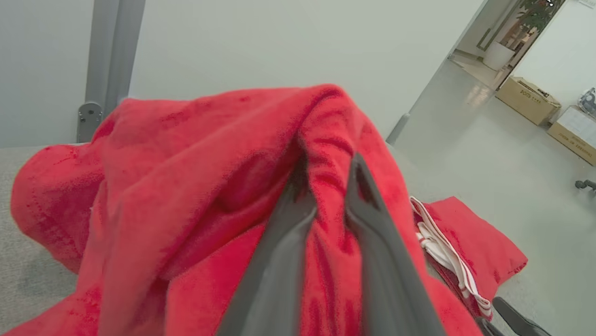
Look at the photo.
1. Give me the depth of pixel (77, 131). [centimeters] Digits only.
64.1
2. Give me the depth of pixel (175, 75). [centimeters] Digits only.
66.2
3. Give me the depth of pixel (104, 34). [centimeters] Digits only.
53.1
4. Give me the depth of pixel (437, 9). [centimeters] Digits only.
86.6
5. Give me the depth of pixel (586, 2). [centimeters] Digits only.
263.6
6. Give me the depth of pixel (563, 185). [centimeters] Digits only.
222.0
